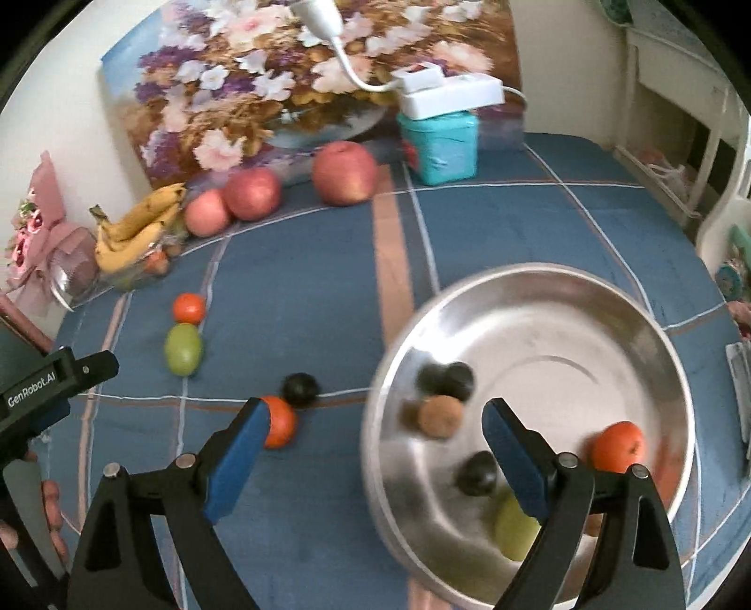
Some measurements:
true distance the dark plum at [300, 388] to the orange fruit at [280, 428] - 1.2in
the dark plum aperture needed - 1.1in
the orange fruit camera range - 6.8in
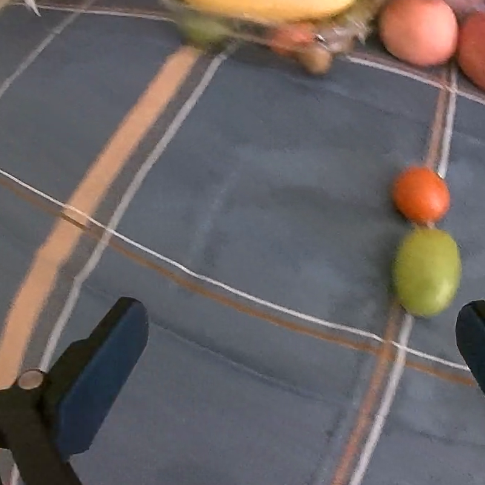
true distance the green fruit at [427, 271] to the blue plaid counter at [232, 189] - 5.4in
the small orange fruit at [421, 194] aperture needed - 1.6in
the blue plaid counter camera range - 9.8in
